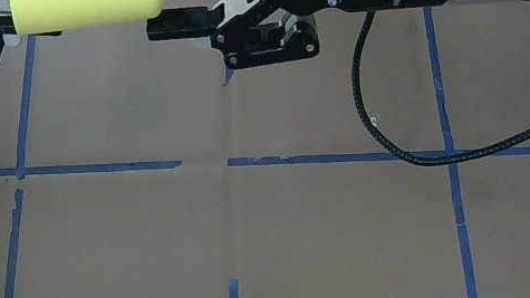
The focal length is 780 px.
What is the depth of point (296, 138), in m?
0.894
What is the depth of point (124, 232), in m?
0.858
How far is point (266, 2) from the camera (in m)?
0.444
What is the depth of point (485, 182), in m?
0.861
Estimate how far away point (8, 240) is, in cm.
86.1
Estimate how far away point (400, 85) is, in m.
0.911
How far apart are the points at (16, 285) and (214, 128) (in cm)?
28.2
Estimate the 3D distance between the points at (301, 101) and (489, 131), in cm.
21.4
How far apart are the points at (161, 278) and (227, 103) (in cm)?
22.4
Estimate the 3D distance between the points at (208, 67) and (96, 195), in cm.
20.8
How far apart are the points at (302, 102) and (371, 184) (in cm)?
12.7
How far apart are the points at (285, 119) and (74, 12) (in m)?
0.491
